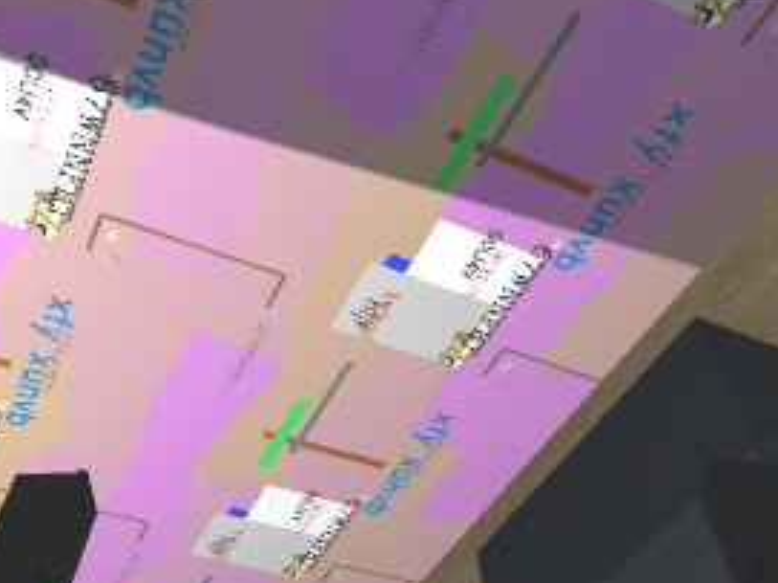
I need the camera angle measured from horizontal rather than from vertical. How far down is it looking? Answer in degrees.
49 degrees

